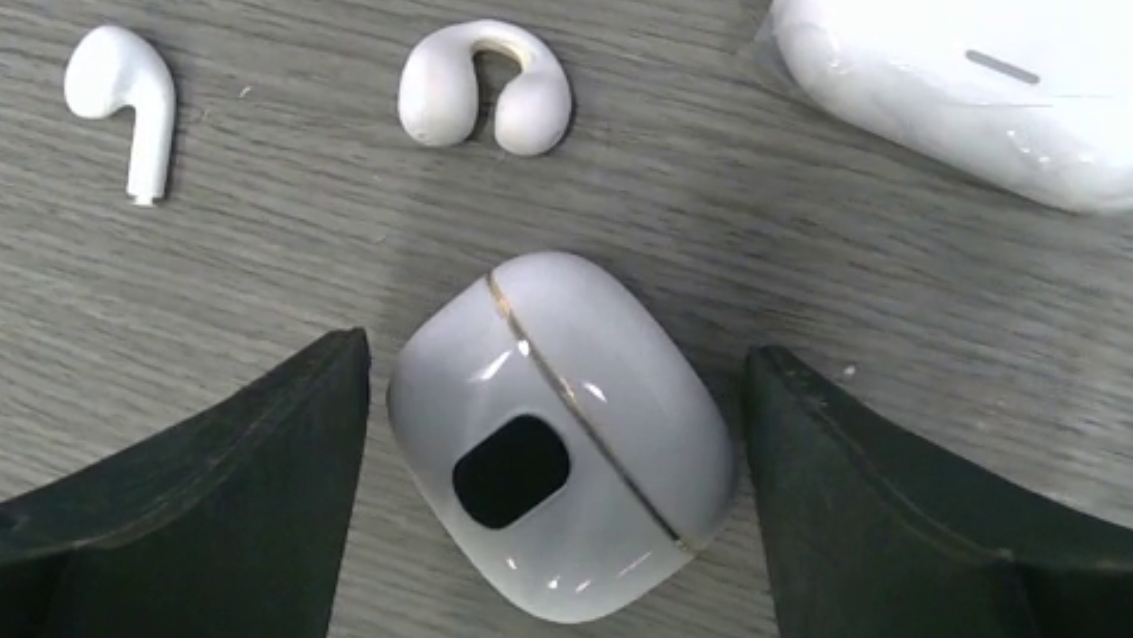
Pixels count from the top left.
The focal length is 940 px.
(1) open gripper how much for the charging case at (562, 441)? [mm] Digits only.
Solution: 44
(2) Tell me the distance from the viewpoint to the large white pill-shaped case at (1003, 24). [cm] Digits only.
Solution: 12.4
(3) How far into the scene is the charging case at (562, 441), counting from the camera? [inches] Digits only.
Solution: 5.2
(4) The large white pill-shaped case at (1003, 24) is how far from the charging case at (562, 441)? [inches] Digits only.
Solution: 3.2
